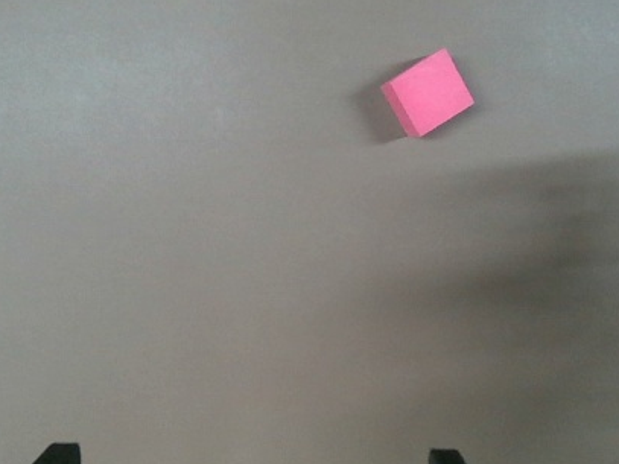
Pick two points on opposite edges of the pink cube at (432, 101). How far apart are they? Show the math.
True span ≈ 5.9 cm
Opposite edges: (412, 67), (444, 122)
Span in pixels = sqrt((444 - 412)^2 + (122 - 67)^2) = 64 px
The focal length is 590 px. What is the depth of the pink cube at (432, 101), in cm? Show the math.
Depth = focal length * true span / span in pixels = 590 * 5.9 / 64 = 54.4 cm
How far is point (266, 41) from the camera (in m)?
0.594
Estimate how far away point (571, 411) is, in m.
0.677
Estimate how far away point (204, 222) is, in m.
0.633
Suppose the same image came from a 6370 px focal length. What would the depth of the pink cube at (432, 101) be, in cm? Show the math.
Depth = focal length * true span / span in pixels = 6370 * 5.9 / 64 = 587.2 cm
